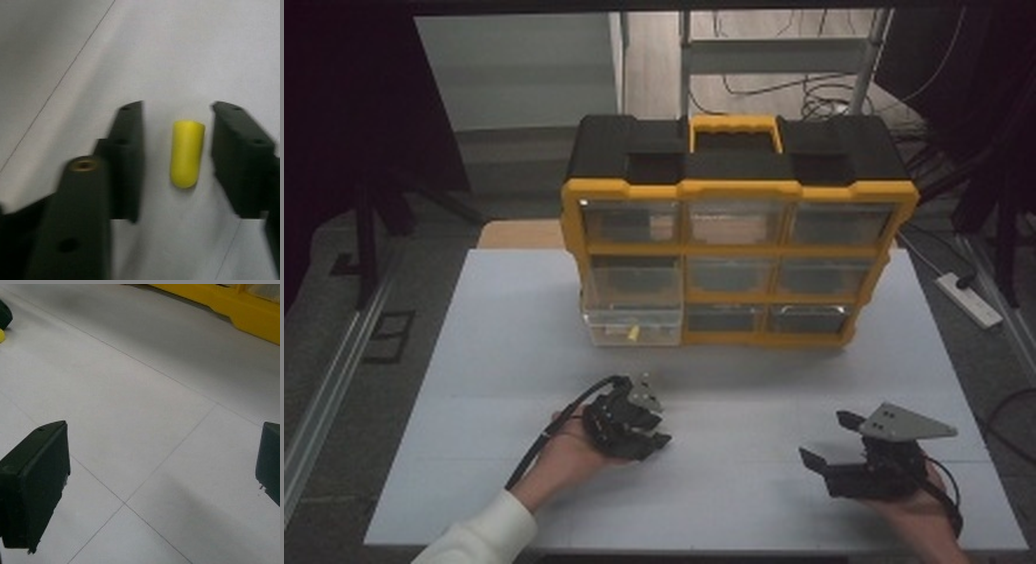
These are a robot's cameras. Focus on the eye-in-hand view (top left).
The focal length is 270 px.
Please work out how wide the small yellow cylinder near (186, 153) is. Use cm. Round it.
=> 1 centimetre
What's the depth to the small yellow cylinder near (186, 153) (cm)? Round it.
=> 10 centimetres
